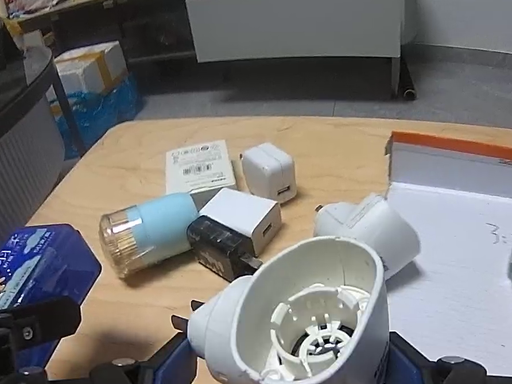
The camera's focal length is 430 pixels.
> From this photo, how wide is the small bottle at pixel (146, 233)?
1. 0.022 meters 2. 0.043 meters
2
